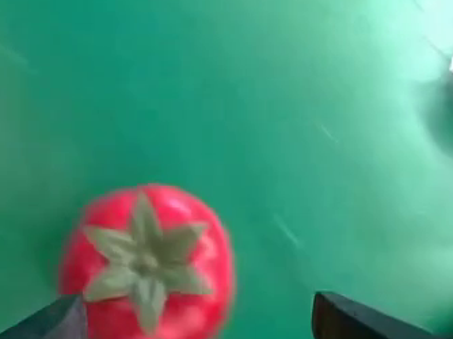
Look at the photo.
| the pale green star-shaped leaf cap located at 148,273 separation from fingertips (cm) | 3 |
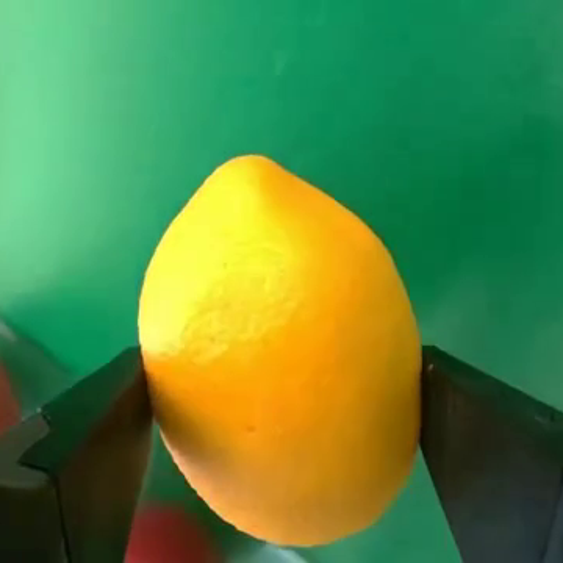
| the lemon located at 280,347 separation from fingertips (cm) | 3 |
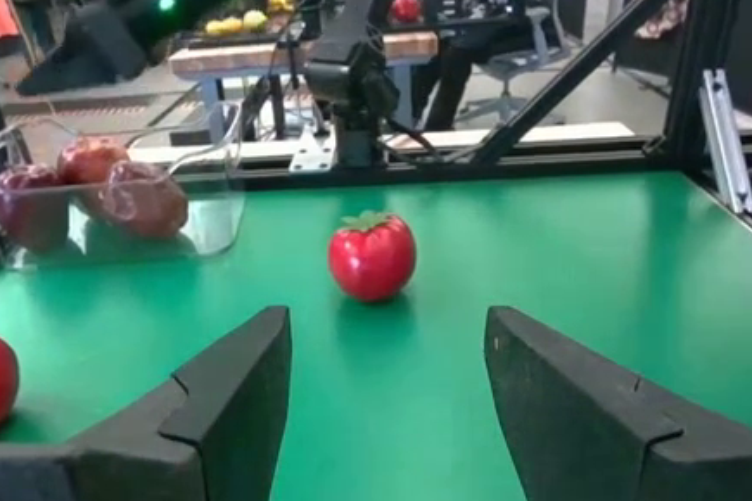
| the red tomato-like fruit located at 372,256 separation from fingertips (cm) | 30 |
